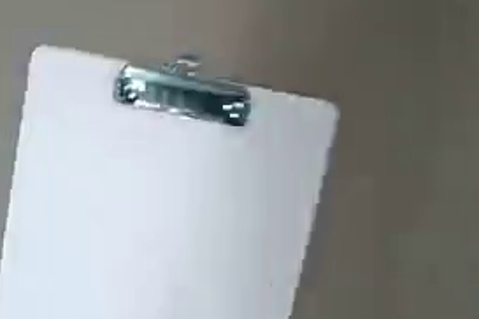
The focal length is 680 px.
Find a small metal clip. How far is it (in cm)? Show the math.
Location: (171, 88)
Endpoints: (120, 72), (249, 98)
Size in pixels = √((249 - 120)² + (98 - 72)²) = 132 px
True size ≈ 9.3 cm
Distance from the camera = focal length · true size / size in pixels = 680 · 9.3 / 132 = 47.9 cm
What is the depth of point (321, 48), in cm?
47.8
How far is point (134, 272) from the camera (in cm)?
50.7
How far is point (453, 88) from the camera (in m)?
0.48
